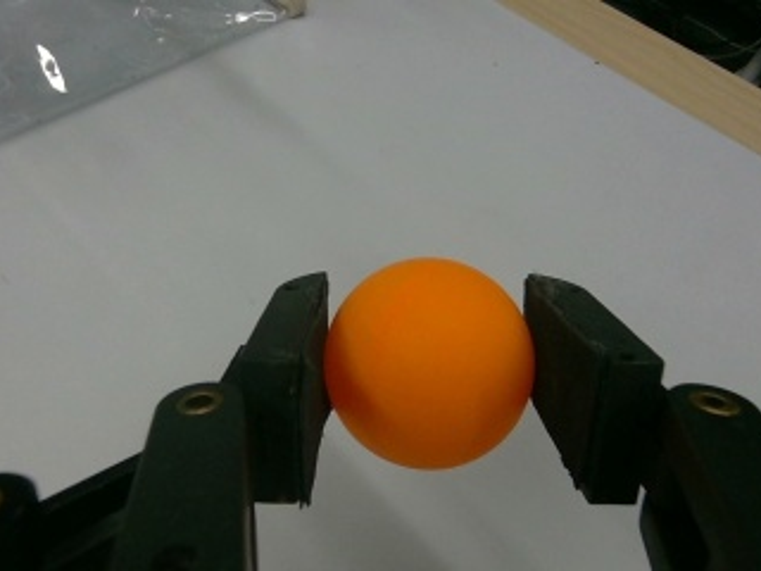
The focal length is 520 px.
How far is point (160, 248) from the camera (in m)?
0.200
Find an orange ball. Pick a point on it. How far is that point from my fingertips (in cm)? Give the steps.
Where the fingertips would meet: at (424, 324), depth ≈ 11.2 cm
Orange ball: at (429, 341), depth ≈ 7.7 cm
Forward = object depth − fingertip depth = 7.7 − 11.2 = -3.5 cm
Right of the fingertips ≈ -0.2 cm
Down from the fingertips ≈ 0.0 cm
Total distance = √(forward² + right² + down²) = √((-3.5)² + (-0.2)² + 0.0²) = 3.5 cm
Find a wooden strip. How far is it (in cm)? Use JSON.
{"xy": [736, 108], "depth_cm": 30.4}
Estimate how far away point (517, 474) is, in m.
0.165
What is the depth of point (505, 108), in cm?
26.0
